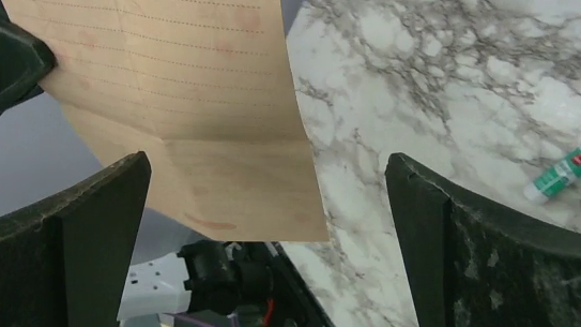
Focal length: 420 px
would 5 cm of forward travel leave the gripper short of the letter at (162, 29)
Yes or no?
No.
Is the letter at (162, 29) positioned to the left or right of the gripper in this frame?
Left.
